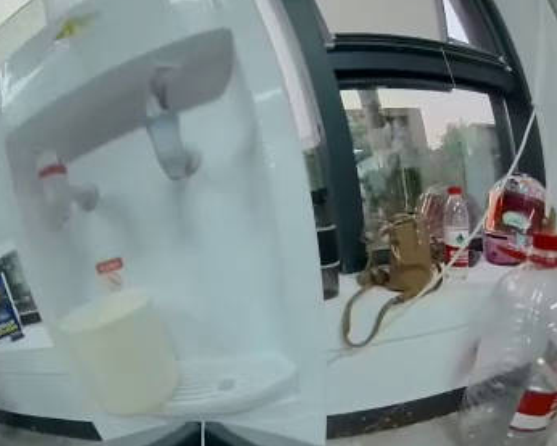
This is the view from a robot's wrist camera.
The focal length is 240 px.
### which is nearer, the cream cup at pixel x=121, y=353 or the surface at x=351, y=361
cream cup at pixel x=121, y=353

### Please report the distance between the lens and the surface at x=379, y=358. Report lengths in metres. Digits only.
0.511

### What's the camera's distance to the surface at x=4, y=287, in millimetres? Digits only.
578

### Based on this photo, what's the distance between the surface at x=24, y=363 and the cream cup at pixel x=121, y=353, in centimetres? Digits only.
78.8

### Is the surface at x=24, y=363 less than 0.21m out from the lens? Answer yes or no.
no

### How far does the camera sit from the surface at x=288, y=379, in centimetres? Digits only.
18.8

